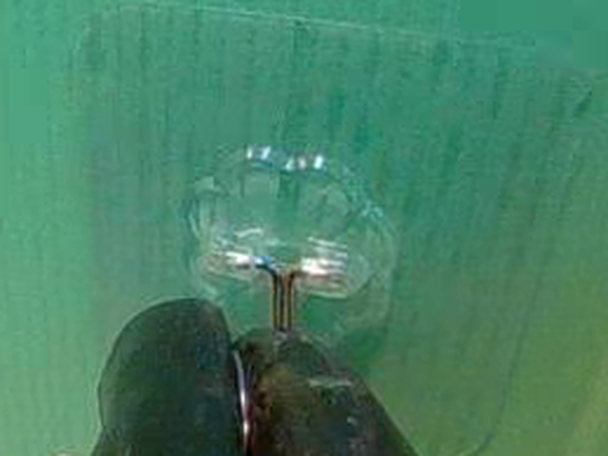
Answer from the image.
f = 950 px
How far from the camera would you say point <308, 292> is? 4.8 inches
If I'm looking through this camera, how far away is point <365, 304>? 4.8 inches
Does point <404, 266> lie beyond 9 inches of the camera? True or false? false
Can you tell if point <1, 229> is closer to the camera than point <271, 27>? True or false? false
